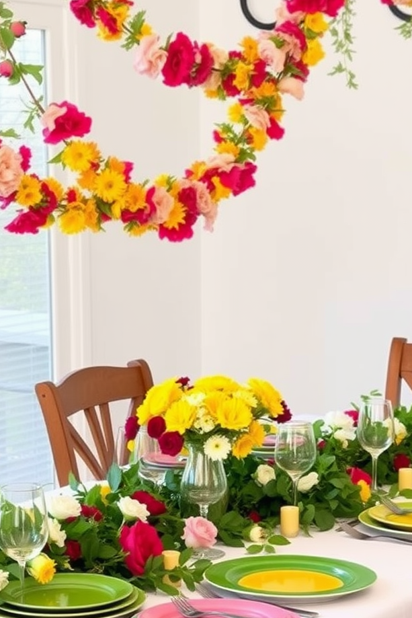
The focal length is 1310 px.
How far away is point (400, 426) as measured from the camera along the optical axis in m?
2.79

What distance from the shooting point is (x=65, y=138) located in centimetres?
232

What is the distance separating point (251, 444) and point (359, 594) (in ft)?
1.16

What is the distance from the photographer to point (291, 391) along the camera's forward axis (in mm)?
4559

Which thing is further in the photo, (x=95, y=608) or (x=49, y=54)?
(x=49, y=54)

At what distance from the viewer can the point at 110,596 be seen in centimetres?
190

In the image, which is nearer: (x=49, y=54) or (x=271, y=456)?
(x=271, y=456)

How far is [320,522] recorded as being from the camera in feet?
7.83

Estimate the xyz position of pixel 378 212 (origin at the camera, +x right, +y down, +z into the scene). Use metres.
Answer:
(0.56, -0.32, 4.31)

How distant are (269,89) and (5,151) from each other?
59 cm

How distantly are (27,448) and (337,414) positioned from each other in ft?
5.40

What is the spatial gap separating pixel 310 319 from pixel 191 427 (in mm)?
2340

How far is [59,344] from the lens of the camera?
428 cm

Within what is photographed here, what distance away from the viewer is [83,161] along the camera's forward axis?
235 cm

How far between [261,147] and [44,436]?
1937mm

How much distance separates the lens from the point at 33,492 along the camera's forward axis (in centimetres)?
182

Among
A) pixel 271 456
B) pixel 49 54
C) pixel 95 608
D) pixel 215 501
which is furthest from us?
pixel 49 54

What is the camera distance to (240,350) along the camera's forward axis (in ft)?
15.4

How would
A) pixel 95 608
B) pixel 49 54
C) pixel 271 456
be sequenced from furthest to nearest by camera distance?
pixel 49 54 > pixel 271 456 > pixel 95 608

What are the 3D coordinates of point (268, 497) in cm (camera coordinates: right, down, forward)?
(12, 36, 246)

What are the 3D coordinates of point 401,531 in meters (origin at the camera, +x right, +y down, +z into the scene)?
(0.35, 0.40, 2.34)

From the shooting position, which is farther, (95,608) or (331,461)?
(331,461)

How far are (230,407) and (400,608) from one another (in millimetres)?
455
